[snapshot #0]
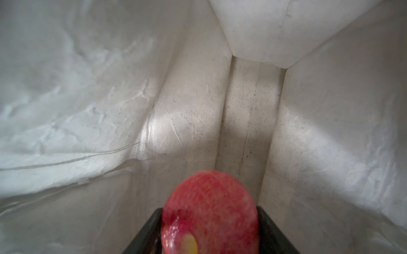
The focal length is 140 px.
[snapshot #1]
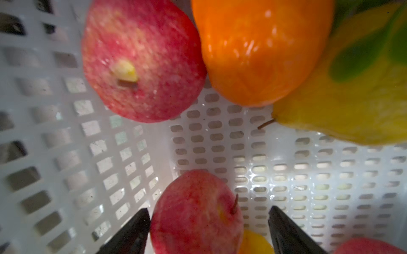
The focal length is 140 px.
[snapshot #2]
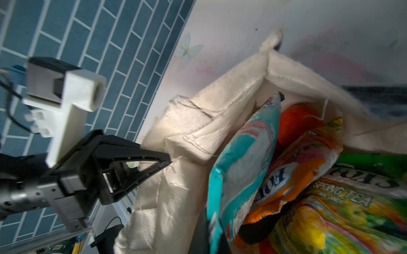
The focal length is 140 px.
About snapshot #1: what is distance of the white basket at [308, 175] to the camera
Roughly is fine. 11 cm.
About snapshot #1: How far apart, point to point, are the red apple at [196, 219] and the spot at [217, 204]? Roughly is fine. 2 cm.
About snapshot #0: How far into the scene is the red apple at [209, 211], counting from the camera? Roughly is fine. 7 cm.
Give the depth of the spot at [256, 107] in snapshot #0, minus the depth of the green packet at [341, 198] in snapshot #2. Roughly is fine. 8 cm.
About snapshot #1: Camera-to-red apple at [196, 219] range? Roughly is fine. 8 cm.
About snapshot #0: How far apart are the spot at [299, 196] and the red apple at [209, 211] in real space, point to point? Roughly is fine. 16 cm.
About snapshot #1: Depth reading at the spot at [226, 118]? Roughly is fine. 11 cm.
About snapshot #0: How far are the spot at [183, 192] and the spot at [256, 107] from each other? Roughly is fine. 19 cm.
